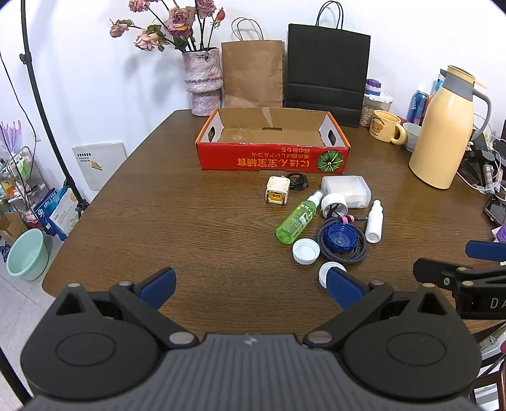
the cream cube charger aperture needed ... 4 cm.
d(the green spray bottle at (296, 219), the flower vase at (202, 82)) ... 58 cm.
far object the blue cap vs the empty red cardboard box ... The empty red cardboard box.
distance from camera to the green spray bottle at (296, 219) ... 37 cm.
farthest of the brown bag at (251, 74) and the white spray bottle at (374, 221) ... The brown bag.
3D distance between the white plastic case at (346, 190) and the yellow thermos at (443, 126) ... 32 cm.
